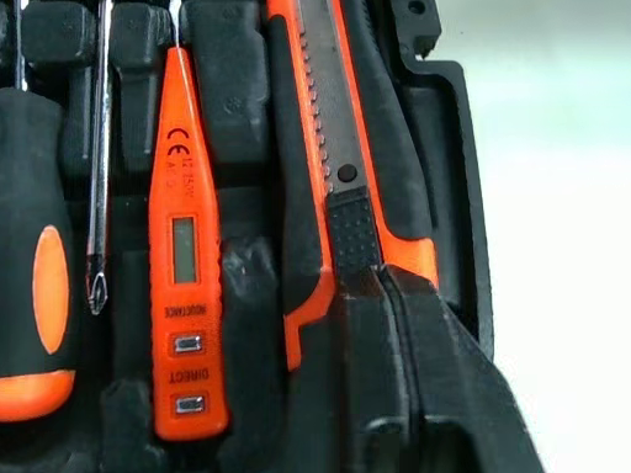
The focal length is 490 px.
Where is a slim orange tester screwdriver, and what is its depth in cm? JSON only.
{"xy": [184, 230], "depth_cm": 11.7}
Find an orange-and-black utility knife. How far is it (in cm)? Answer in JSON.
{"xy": [340, 145], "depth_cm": 12.0}
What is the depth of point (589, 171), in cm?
14.7
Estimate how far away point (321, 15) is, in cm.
13.3
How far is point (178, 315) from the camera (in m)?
0.112
